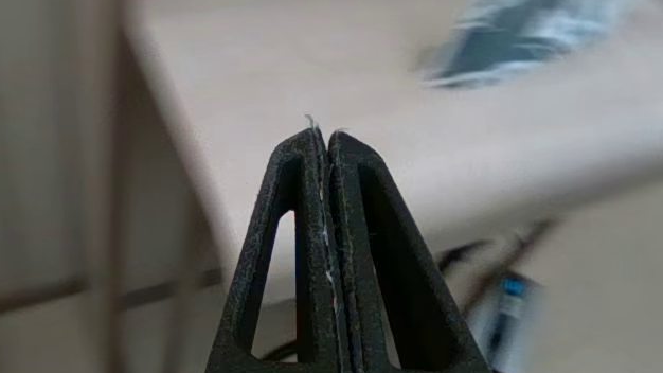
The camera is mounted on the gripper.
Q: Does pixel (398,126) fall at a range of less than 60cm from the camera? Write 1 for yes and 0 for no.
A: 1
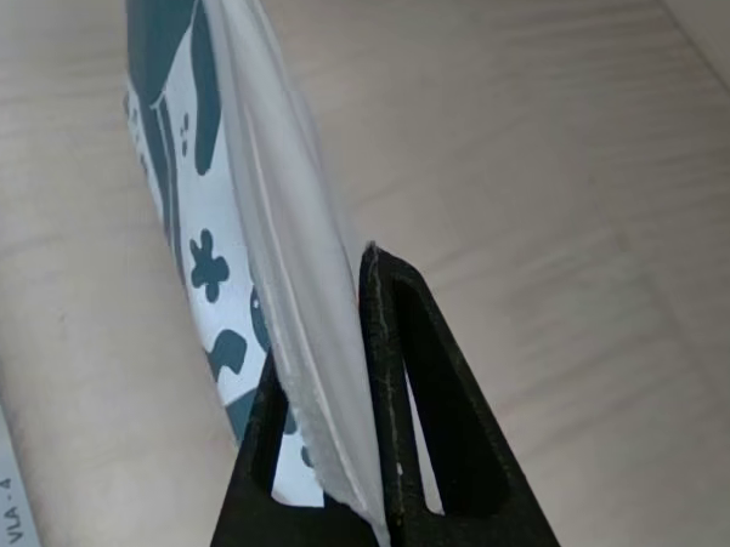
Q: Does pixel (707,513) fall at a range of less than 10cm from the camera? Write 1 for yes and 0 for no.
A: 0
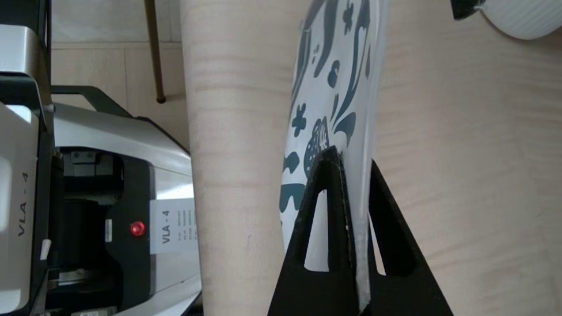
Q: Does pixel (520,28) fall at a range of less than 16cm from the camera? Write 1 for yes and 0 for no.
A: 0
